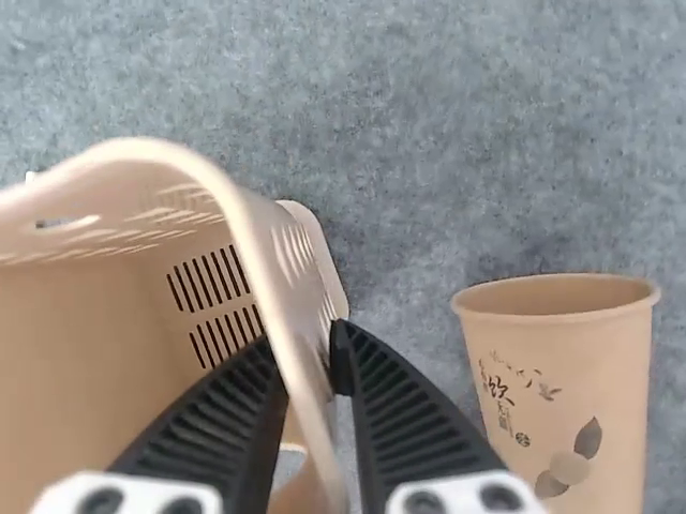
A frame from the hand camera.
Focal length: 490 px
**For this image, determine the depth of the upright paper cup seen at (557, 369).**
roughly 167 mm

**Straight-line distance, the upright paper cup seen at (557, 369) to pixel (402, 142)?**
roughly 122 mm

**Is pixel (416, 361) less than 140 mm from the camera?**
nope

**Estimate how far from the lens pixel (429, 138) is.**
roughly 232 mm

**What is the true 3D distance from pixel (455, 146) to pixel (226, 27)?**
roughly 126 mm

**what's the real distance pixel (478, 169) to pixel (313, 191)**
roughly 79 mm

